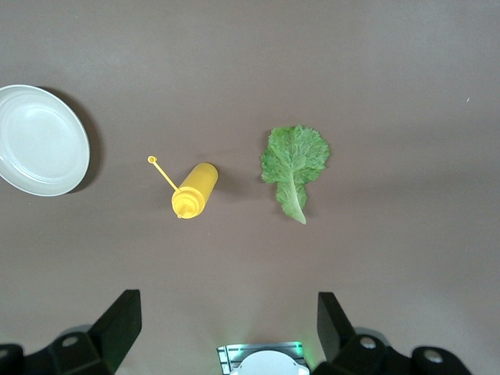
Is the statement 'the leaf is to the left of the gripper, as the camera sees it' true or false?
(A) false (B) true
(A)
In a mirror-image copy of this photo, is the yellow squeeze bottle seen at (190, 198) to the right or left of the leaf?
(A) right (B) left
(A)
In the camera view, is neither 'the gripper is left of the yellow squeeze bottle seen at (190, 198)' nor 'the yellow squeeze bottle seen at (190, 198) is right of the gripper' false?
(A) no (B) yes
(A)
